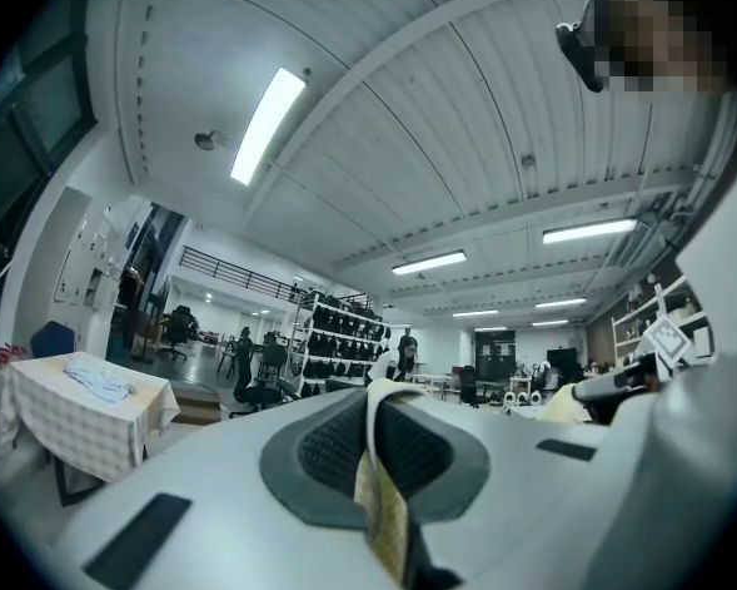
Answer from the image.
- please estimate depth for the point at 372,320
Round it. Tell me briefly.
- The depth of the point at 372,320 is 157 inches.
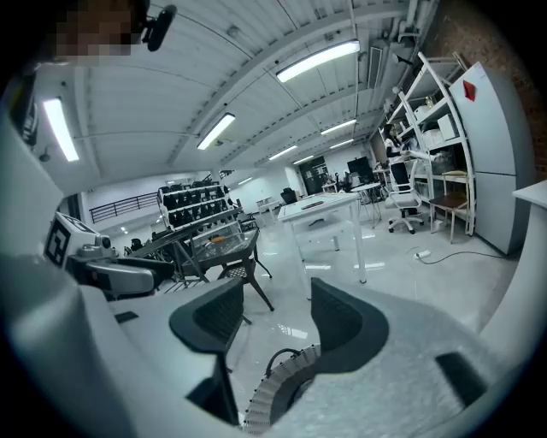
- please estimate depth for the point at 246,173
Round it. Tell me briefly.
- The depth of the point at 246,173 is 189 inches.
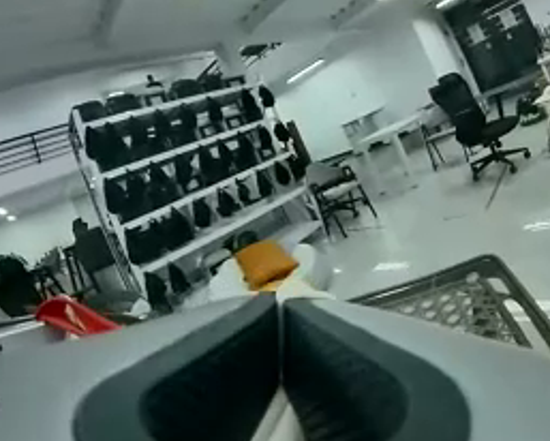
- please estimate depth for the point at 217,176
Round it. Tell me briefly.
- The depth of the point at 217,176 is 118 inches.
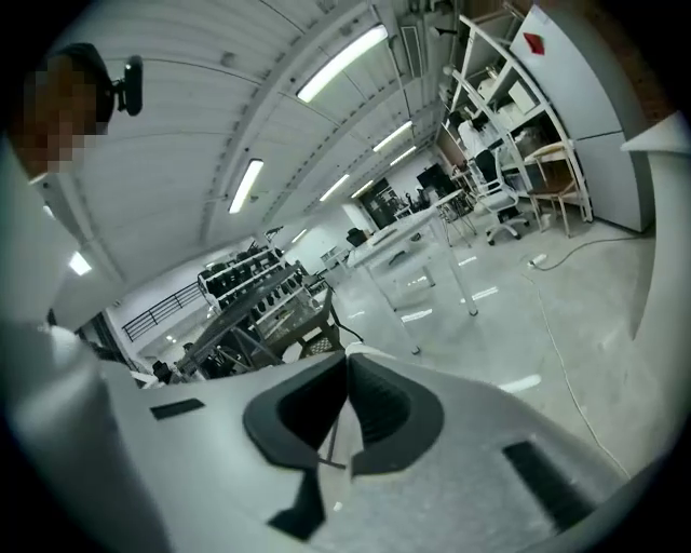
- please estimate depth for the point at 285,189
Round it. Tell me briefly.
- The depth of the point at 285,189 is 141 inches.
